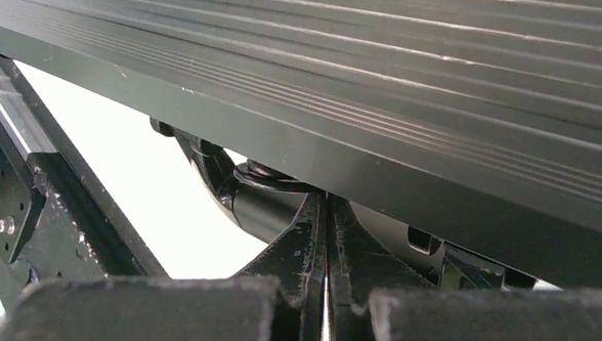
Tell me which of the point at (71, 11) and the point at (575, 307) is more distant from the lens. -> The point at (71, 11)
What's the as-the-crow-flies distance from the point at (582, 265) to the point at (71, 11)? -> Approx. 16.0 cm
What distance is the point at (207, 51) from the camera at? -> Approx. 12.2 cm
Quick check: how far is the point at (592, 50) from the point at (121, 256)? -> Approx. 29.7 cm
